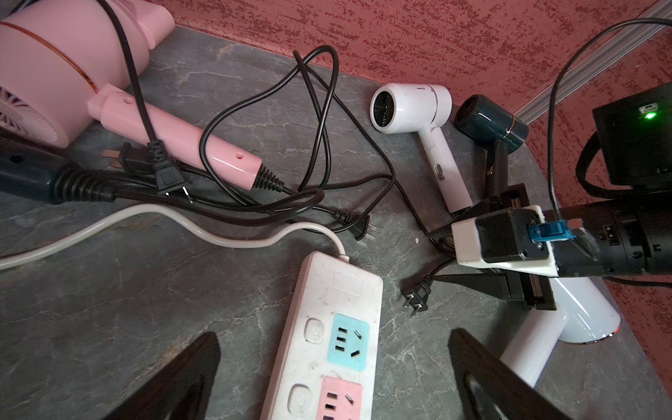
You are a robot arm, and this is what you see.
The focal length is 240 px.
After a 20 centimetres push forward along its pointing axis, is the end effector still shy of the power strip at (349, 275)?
no
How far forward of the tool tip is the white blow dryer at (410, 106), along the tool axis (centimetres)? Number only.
29.2
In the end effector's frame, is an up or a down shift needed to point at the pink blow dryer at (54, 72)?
up
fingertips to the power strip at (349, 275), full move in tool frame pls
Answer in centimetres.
1.5 right, then 6.3 down, then 10.6 forward
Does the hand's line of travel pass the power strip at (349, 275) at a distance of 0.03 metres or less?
no
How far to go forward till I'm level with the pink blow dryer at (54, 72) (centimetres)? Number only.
12.3
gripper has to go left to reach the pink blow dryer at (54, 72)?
yes
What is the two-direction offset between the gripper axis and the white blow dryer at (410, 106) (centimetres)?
10.7 right, then 5.9 up
